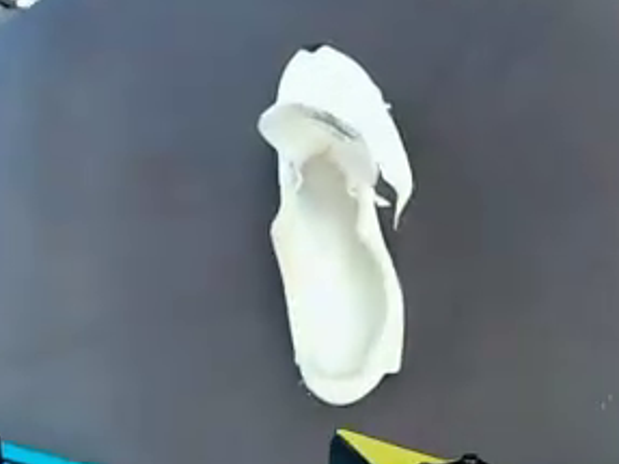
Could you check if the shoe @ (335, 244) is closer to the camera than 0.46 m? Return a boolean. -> true
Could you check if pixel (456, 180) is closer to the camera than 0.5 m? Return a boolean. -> true
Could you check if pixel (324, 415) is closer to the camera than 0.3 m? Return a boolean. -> false
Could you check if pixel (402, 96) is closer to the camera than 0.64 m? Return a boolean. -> true
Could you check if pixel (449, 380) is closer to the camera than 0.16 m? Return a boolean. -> false
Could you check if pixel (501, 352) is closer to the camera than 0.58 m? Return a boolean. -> true
